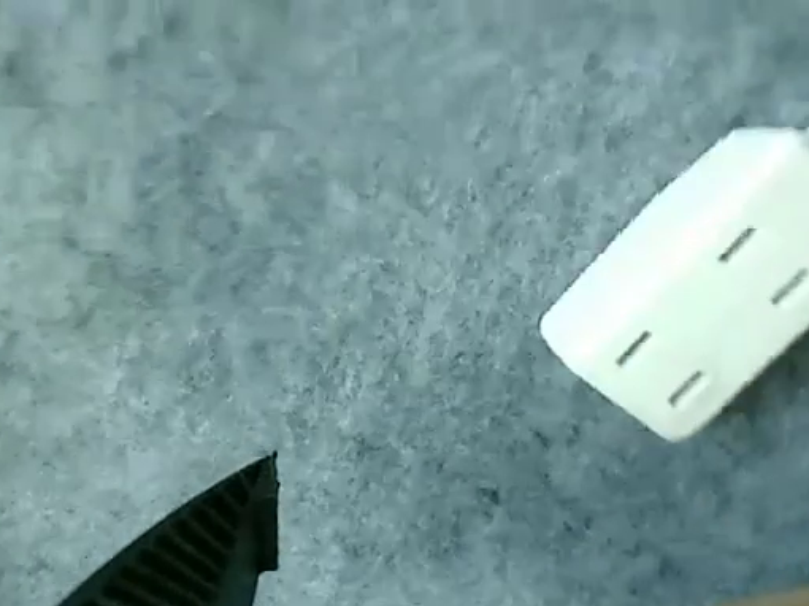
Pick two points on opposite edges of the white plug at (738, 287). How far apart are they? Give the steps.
Physical size ~ 3.2 cm
Edge pixels: (652, 201), (792, 341)
Apparent size = sqrt((792 - 652)**2 + (341 - 201)**2) = 198 px
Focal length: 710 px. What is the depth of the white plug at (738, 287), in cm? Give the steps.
Depth = focal length * physical size / apparent size = 710 * 3.2 / 198 = 11.5 cm
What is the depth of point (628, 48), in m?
0.12
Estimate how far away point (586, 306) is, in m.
0.13
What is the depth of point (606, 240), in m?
0.13
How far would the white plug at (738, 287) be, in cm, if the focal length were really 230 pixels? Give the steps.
Depth = focal length * physical size / apparent size = 230 * 3.2 / 198 = 3.7 cm
